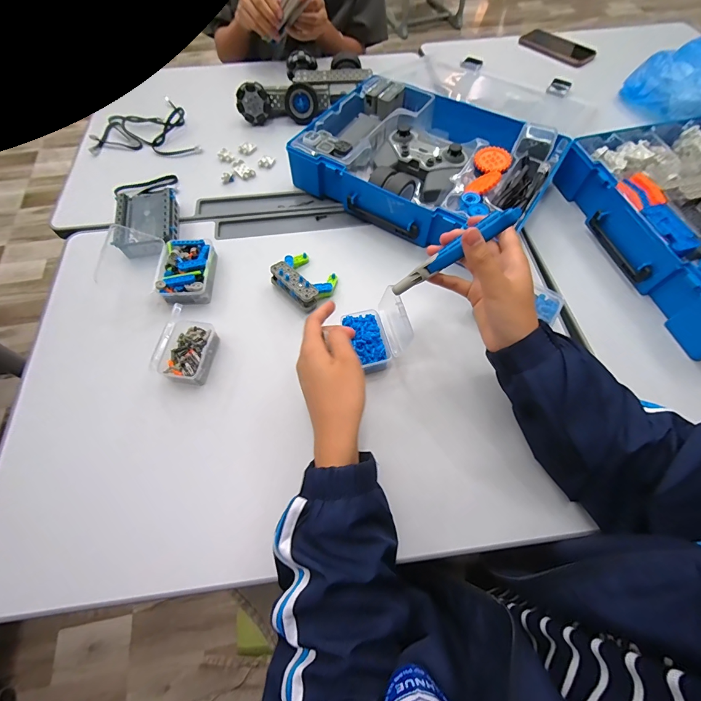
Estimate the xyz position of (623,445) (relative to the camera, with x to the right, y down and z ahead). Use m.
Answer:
(0.246, 0.085, 0.314)

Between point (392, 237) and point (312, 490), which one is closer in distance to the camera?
point (312, 490)

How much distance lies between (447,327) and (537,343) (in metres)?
0.146

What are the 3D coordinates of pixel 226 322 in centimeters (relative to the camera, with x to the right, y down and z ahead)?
(-16.5, -3.7, 46.2)

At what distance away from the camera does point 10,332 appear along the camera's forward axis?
1.136 m

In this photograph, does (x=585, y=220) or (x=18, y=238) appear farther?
(x=18, y=238)

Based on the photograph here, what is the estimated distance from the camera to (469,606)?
31.0 cm

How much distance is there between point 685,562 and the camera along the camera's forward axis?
0.601ft

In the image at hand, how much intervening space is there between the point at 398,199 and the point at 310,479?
382 mm

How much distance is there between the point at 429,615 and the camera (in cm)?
30.6

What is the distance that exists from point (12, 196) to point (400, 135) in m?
1.774

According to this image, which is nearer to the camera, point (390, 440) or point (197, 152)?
point (390, 440)

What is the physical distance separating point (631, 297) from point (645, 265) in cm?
4.6

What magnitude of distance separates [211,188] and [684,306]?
2.294 feet

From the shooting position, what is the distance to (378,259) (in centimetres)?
51.3

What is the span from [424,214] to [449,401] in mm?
256

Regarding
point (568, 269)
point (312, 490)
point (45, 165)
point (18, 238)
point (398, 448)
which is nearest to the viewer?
point (312, 490)

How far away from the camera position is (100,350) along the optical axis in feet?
1.515

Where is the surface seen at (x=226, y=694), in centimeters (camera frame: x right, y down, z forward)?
(-14.5, 40.2, 40.6)

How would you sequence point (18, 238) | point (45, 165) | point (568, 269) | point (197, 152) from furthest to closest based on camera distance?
1. point (45, 165)
2. point (18, 238)
3. point (197, 152)
4. point (568, 269)

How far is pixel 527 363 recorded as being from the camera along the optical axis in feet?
1.059

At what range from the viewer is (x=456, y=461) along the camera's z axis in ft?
1.257

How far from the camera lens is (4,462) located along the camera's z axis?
38.2 centimetres
